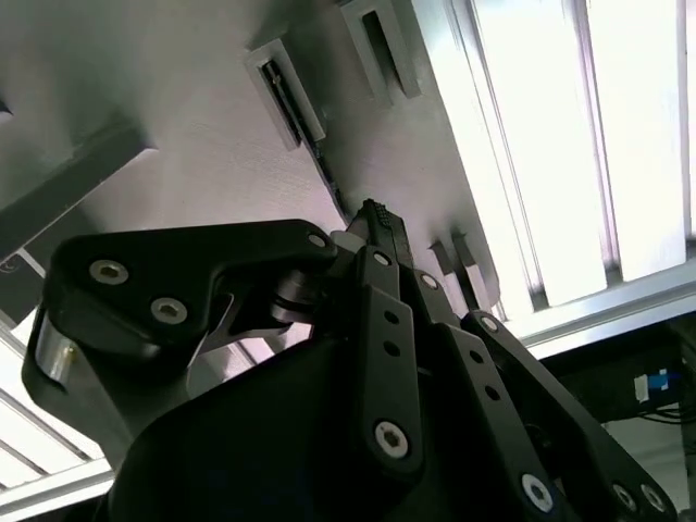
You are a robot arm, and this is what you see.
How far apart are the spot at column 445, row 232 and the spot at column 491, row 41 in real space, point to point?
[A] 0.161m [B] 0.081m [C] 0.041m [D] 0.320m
B

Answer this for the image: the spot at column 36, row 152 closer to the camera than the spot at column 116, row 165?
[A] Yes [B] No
B

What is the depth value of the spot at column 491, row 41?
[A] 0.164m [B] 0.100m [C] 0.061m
A

